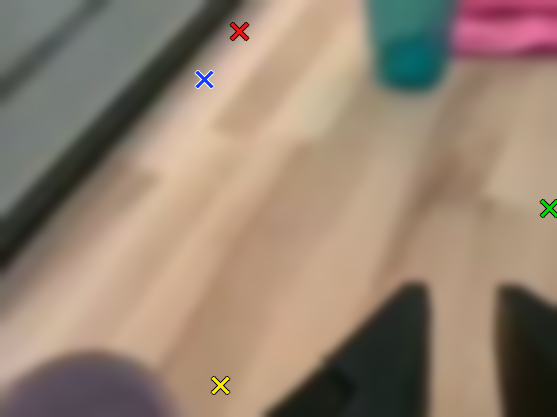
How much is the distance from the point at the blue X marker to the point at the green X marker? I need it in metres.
0.298m
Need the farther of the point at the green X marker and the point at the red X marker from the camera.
the point at the red X marker
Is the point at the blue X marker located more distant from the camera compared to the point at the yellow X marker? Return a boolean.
true
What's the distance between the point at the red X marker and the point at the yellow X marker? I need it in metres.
0.325m
